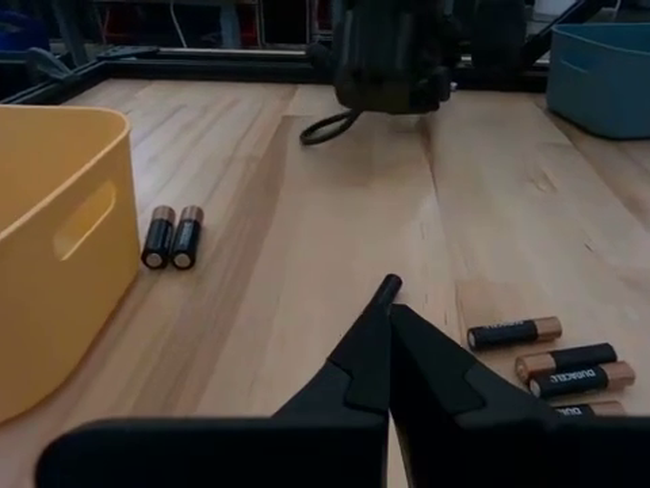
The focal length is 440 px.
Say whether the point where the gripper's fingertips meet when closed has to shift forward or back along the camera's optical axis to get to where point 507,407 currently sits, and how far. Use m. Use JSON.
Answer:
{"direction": "back", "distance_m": 0.051}

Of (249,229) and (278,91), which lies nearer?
(249,229)

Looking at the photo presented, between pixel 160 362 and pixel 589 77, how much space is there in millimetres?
425

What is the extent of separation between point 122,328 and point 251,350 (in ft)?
0.208

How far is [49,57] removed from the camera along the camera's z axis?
49.2 cm

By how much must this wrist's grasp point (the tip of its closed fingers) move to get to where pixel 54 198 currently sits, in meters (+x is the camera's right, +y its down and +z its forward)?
(-0.106, -0.035, 0.042)

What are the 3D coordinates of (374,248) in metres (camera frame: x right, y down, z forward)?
(0.030, 0.003, 0.260)

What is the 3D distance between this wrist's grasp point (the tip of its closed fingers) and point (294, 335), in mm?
102

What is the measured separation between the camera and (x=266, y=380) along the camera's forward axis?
183 millimetres

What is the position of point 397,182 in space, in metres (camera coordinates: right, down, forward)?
(0.055, -0.047, 0.332)

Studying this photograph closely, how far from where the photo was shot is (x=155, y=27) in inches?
109.29

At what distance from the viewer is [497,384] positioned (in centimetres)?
6.4

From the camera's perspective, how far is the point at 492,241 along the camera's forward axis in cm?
26.5

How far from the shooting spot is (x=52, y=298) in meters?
0.161

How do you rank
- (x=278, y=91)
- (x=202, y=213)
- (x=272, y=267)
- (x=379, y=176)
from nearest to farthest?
(x=272, y=267), (x=202, y=213), (x=379, y=176), (x=278, y=91)

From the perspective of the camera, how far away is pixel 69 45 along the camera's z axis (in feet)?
9.235

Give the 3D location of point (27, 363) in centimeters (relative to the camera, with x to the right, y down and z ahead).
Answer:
(-10.5, 4.3, 15.9)

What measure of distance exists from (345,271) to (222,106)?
0.314m

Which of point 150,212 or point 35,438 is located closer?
point 35,438

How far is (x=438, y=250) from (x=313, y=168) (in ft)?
0.447

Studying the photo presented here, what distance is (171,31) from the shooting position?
8.750 feet

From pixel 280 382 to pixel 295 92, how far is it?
1.351 ft

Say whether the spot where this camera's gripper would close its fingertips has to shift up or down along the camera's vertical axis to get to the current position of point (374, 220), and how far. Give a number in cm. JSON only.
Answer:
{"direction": "up", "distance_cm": 3.6}

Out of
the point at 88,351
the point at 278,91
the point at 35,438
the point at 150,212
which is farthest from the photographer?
the point at 278,91

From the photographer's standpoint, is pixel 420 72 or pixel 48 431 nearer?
pixel 48 431

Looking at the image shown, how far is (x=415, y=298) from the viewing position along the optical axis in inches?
8.80

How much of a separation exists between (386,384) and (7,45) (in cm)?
354.0
